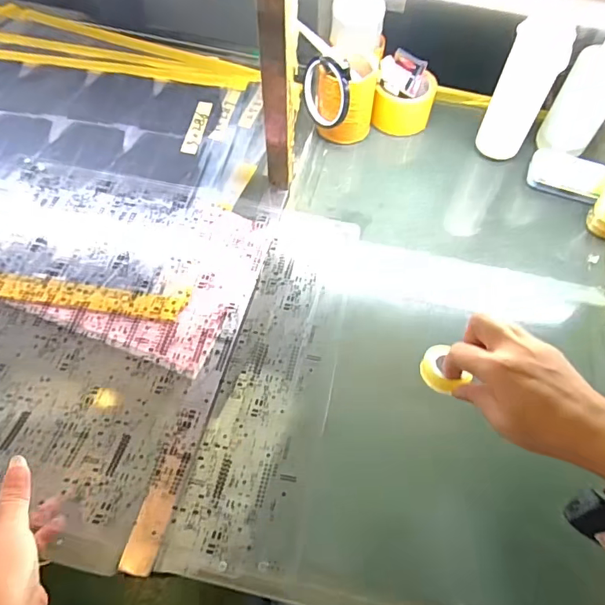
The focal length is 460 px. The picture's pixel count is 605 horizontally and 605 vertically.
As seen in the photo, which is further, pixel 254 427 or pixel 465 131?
pixel 465 131

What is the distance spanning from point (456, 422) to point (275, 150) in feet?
1.282

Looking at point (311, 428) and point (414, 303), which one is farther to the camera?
point (414, 303)

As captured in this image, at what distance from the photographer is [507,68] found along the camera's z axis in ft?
1.972

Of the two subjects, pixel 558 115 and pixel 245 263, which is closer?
pixel 245 263

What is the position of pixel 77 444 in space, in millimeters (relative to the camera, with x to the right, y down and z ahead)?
(-222, 142, 458)

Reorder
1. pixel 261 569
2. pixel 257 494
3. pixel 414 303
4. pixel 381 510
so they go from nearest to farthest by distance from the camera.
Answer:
pixel 261 569 → pixel 257 494 → pixel 381 510 → pixel 414 303

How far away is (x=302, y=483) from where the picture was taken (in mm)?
446

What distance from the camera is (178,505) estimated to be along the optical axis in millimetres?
428

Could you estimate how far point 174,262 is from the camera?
0.567 m

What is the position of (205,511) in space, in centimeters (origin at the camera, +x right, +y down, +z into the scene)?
(-9.1, 19.7, 42.6)

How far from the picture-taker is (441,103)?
699mm

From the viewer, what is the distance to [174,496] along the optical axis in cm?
43.3

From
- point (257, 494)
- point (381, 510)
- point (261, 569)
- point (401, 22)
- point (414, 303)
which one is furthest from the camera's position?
point (401, 22)

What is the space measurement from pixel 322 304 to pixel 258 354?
9.9 centimetres

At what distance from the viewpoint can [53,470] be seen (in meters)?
0.440

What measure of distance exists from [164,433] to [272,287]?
20.7 centimetres

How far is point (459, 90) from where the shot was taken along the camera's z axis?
681 millimetres

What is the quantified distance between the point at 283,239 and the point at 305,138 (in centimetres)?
20.4

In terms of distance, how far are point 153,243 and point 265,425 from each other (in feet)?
0.878

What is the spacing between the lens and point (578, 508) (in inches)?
12.72

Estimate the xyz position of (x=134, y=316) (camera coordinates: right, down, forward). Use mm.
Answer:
(-191, 17, 531)

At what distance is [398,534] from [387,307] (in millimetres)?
252
